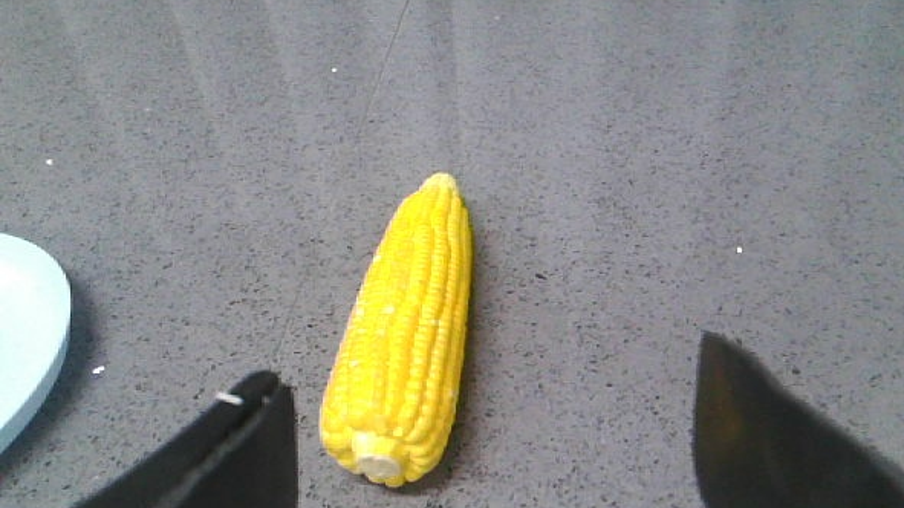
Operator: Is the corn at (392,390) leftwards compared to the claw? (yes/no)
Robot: yes
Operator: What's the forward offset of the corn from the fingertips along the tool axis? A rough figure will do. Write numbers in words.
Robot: fourteen centimetres
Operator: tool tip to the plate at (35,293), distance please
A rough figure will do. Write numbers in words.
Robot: thirty-four centimetres
